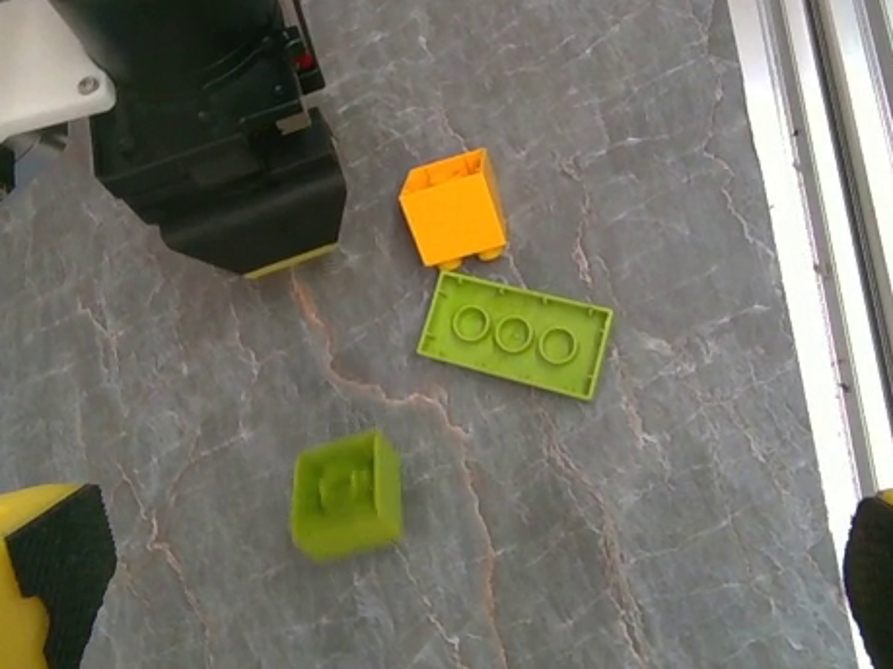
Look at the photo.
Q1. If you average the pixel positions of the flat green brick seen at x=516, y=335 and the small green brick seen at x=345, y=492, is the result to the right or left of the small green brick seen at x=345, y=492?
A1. right

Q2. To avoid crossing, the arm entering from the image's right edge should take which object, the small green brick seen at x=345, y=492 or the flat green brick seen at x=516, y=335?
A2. the flat green brick

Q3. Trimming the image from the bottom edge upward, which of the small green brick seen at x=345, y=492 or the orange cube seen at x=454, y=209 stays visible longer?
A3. the orange cube

